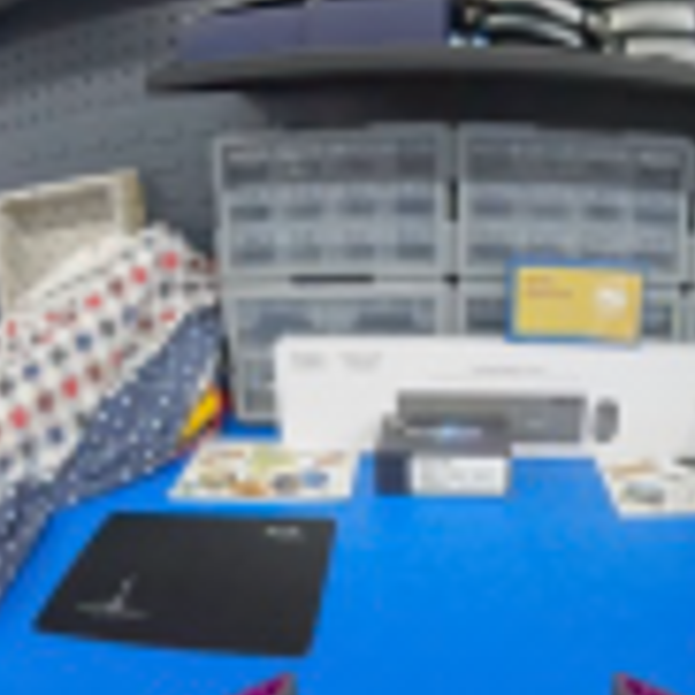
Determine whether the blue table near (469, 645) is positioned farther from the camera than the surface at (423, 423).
no
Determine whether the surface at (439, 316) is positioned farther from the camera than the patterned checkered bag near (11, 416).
yes
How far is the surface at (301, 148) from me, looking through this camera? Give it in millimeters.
The depth is 778 millimeters.
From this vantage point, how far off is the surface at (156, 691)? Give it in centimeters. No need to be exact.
The depth is 45 centimeters.
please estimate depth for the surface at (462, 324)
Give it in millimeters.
It's 808 millimeters away.
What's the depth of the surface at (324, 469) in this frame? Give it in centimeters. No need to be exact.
Estimated at 78 centimeters.
